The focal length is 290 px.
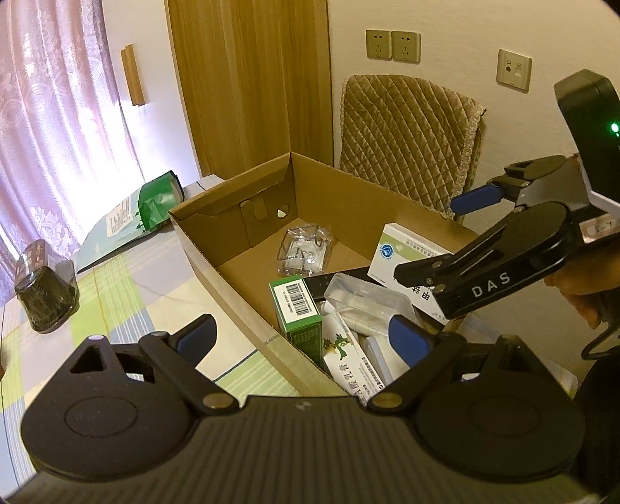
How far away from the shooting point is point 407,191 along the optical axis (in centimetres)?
75.6

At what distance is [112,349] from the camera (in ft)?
0.253

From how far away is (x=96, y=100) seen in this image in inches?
36.01

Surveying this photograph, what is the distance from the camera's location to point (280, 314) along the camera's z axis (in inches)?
8.90

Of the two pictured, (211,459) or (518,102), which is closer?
(211,459)

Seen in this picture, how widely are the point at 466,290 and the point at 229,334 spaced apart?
0.973ft

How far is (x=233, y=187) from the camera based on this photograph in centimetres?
38.6

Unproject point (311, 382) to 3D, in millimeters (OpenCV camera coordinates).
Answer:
(6, 102, 202)

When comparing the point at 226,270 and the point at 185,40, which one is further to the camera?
the point at 185,40

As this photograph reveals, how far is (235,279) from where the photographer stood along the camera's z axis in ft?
1.366

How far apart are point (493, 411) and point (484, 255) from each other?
10.1 cm

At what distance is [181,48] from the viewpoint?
18.57 inches

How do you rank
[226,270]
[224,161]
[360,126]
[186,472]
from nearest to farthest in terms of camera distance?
[186,472]
[226,270]
[224,161]
[360,126]

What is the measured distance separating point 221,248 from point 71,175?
1166mm

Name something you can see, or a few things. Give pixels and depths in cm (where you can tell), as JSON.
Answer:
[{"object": "white medicine box", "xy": [406, 252], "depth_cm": 31.0}, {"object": "quilted chair", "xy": [411, 139], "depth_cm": 68.3}, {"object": "green bag", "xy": [158, 197], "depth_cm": 49.4}, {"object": "green barcode box", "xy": [296, 309], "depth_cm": 22.8}, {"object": "clear plastic bag", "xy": [306, 248]}, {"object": "black wrapped container", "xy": [47, 298]}]

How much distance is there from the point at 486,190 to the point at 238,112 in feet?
2.049

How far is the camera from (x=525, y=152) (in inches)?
20.40

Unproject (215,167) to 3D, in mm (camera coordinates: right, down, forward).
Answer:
(-223, -203, 692)
